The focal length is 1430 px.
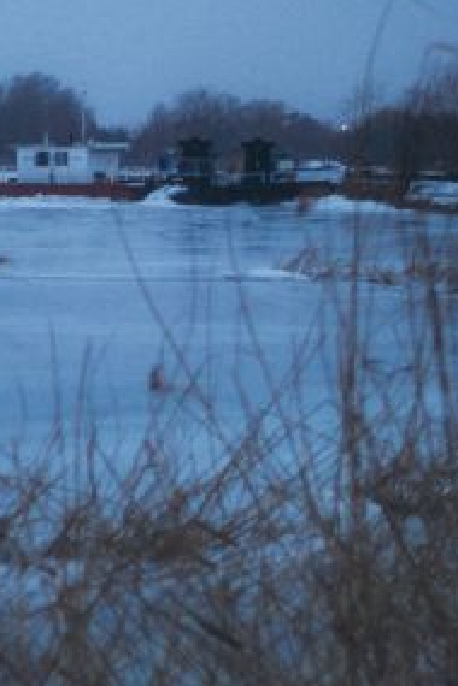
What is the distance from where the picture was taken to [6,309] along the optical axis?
11.5 meters

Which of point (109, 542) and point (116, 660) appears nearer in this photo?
point (116, 660)

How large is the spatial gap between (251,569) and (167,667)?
2.12 feet

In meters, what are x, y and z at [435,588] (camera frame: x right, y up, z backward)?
(0.33, -0.40, -2.33)

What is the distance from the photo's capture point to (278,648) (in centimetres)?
271

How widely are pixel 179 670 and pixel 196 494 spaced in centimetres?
110

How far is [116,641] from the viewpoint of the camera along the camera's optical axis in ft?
8.46

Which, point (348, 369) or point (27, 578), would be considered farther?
point (27, 578)

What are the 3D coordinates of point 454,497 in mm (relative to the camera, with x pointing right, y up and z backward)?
(388, -266, -2487)

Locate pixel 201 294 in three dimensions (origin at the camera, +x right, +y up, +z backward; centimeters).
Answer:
(-24, 41, -1214)

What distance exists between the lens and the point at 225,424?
5382 millimetres

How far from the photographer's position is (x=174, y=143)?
51060 mm

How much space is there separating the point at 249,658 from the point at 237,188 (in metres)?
36.3

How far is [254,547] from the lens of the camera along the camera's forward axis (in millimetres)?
3165

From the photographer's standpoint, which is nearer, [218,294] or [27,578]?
[27,578]

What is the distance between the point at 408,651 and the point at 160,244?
18.4m

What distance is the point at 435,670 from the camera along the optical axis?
2.20 m

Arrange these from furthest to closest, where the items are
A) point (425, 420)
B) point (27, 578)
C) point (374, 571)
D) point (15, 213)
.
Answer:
1. point (15, 213)
2. point (27, 578)
3. point (425, 420)
4. point (374, 571)

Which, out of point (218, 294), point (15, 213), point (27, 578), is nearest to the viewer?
point (27, 578)

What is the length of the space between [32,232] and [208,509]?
2107 cm

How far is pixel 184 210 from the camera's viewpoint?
3322cm

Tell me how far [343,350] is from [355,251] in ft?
1.05

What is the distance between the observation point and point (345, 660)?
2.33 m
